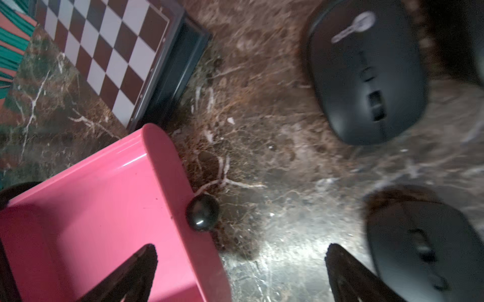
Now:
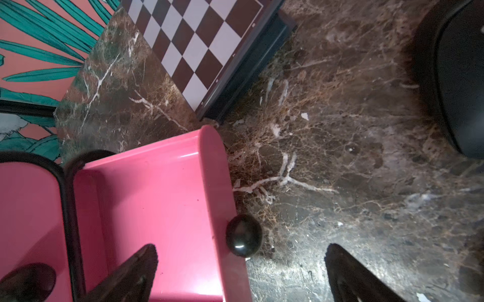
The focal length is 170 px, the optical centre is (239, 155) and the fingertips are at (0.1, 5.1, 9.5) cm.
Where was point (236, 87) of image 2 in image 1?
[168, 98]
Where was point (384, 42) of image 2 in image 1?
[282, 48]
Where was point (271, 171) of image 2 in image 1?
[211, 175]
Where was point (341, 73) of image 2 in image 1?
[253, 78]
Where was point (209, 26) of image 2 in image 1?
[125, 41]
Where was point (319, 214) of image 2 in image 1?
[255, 209]
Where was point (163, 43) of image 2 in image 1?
[85, 60]
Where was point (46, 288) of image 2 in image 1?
out of view
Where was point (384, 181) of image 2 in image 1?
[298, 171]
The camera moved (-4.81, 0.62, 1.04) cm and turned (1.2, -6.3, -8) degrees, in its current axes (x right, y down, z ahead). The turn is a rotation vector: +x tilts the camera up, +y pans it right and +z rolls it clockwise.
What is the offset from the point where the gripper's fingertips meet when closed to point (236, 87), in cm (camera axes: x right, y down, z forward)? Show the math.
In image 1: (168, 98)
Lens distortion: small
Corrected for the turn = (168, 98) rotated by (-1.2, 6.3, 8) degrees = (197, 96)
Disparity in x = 197 - 236 = -39 px
Pixels from centre = 197 - 239 = -42 px
Depth = (focal length × move right - pixels from centre × move ahead) / disparity = (170 × (-4.81) - (-42) × 1.04) / (-39) = (-817.7 - (-43.68)) / (-39) = -774.02 / (-39) = 19.8 cm
Right of the camera ≈ -0.3 cm
Down from the camera ≈ -7.3 cm
Offset = (right, down, depth) - fingertips = (-0.3, -7.3, 19.8) - (0.1, 5.1, 9.5) = (-0.4, -12.4, 10.3) cm
Is that point where the fingertips would close? no
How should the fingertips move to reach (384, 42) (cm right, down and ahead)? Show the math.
In image 1: (282, 48)
Lens distortion: small
Corrected for the turn = (282, 48) rotated by (-1.2, 6.3, 8) degrees = (317, 57)
Disparity in x = 317 - 384 = -67 px
Pixels from centre = 317 - 239 = 78 px
Depth = (focal length × move right - pixels from centre × move ahead) / disparity = (170 × (-4.81) - 78 × 1.04) / (-67) = (-817.7 - 81.12) / (-67) = -898.82 / (-67) = 13.4 cm
Right of the camera ≈ 11.5 cm
Down from the camera ≈ -8.4 cm
Offset = (right, down, depth) - fingertips = (11.5, -8.4, 13.4) - (0.1, 5.1, 9.5) = (11.4, -13.5, 3.9) cm
Is that point where the fingertips would close? no
